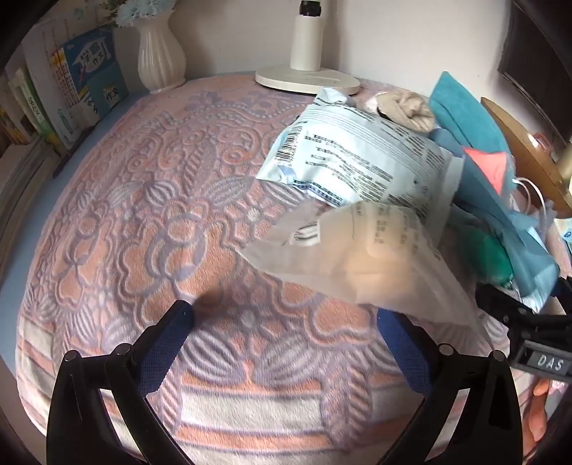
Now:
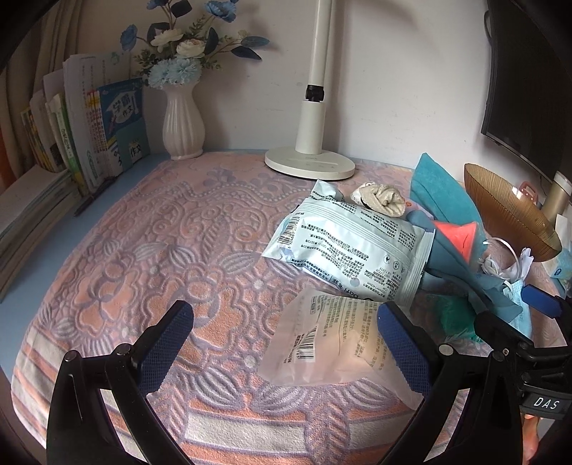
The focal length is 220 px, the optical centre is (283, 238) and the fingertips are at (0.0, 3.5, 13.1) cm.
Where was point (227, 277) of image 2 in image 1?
[215, 210]
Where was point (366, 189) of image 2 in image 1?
[385, 97]
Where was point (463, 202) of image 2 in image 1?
[491, 130]
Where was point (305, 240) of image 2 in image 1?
[310, 156]
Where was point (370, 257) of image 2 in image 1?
[395, 178]
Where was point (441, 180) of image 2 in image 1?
[465, 102]
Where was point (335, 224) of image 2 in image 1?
[349, 134]
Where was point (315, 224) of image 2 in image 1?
[322, 134]
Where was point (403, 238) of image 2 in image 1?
[431, 158]
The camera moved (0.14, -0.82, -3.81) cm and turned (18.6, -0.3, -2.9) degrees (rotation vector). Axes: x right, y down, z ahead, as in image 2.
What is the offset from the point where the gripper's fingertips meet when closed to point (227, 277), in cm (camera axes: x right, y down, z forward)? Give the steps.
Match in image 1: (215, 210)
Lens distortion: small
With the camera's turn undone = (215, 210) rotated by (-18.6, 0.3, 2.9) degrees = (215, 279)
Disparity in x = 215 - 227 = -12 px
Pixels from centre = 215 - 283 = -68 px
Depth = (focal length * move right - pixels from centre * move ahead) / disparity = (220 * 0.14 - (-68) * (-3.81)) / (-12) = (30.8 - 259.08) / (-12) = -228.28 / (-12) = 19.0 cm
Right of the camera ~ -5.0 cm
Down from the camera ~ 3.5 cm
From the fingertips = (right, down, depth) - fingertips = (-5.0, 3.5, 19.0) - (0.0, 3.5, 13.1) = (-5.0, 0.0, 5.9) cm
Between the fingers? no
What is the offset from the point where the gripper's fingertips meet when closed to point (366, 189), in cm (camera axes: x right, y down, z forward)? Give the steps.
Match in image 1: (385, 97)
Lens distortion: too large to triangulate
Depth ~ 16.8 cm
Right of the camera ~ 6.8 cm
Down from the camera ~ -4.0 cm
From the fingertips = (right, down, depth) - fingertips = (6.8, -4.0, 16.8) - (0.0, 3.5, 13.1) = (6.8, -7.5, 3.7) cm
Between the fingers? no
